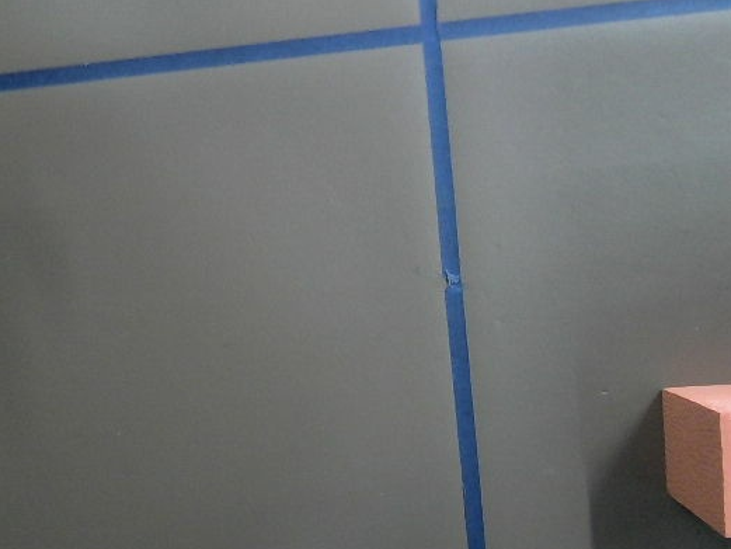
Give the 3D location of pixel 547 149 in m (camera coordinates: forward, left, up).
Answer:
(0.360, -0.098, 0.067)

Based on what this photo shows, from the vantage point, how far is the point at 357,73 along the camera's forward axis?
35.8cm

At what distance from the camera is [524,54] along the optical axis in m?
0.359

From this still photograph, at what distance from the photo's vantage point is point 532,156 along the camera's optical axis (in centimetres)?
36.0

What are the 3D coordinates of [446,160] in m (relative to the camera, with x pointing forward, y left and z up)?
(0.360, -0.044, 0.062)

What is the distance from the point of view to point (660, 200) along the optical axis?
36.1cm

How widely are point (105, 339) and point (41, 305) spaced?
0.135 ft

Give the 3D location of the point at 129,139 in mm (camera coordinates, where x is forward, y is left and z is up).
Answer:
(358, 131, 75)

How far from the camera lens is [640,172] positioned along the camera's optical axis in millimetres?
361

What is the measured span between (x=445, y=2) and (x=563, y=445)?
0.250 m

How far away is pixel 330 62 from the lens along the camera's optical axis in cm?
35.8

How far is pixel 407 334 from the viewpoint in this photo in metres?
0.362

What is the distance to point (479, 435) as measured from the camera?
364mm

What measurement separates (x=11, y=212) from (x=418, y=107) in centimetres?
23.4

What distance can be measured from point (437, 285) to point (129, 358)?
17.7 cm

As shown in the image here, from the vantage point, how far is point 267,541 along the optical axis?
14.33 inches

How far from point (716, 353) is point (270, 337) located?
0.244 meters

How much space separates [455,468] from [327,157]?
18.6cm
